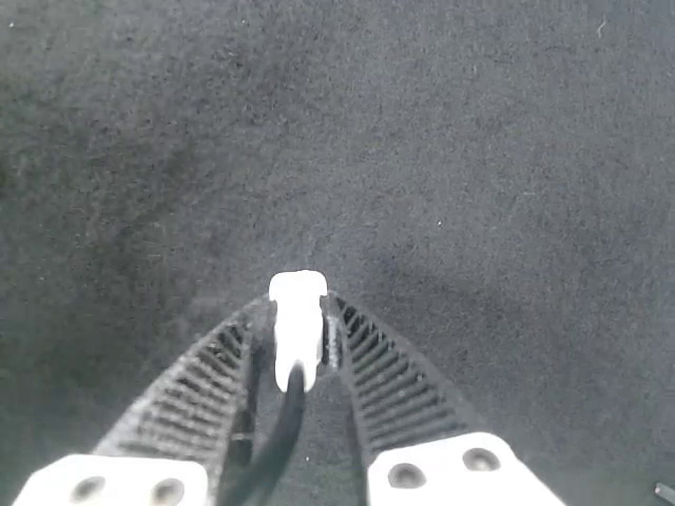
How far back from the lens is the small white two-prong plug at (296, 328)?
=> About 4.6 inches.
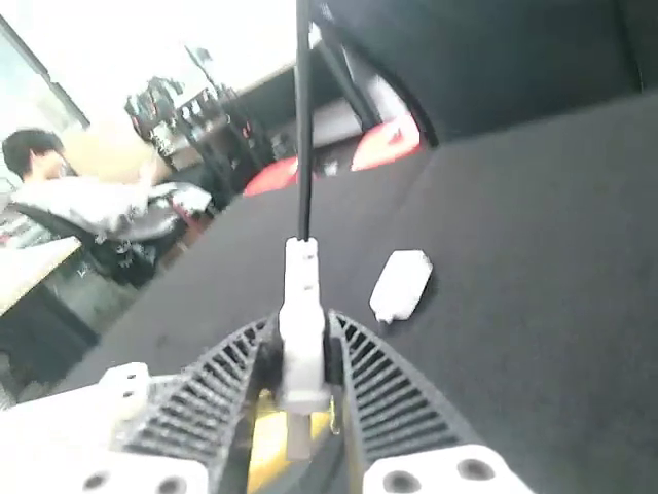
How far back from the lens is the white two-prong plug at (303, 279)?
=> About 4.9 inches.
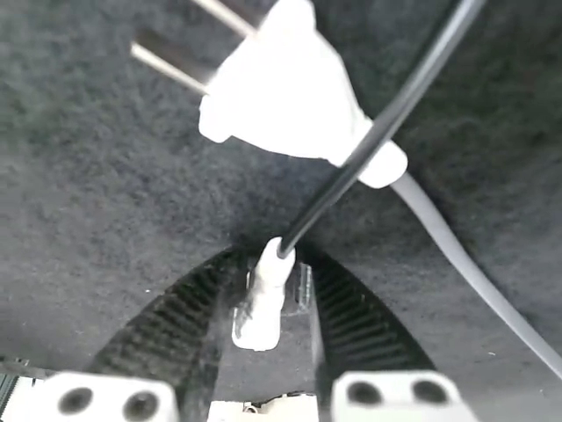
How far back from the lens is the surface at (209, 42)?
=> About 2.8 inches.
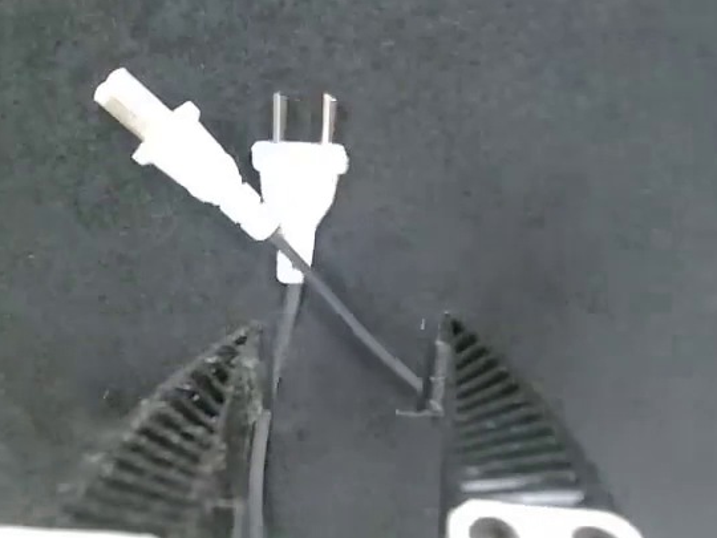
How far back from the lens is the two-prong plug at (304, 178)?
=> About 6.6 inches.
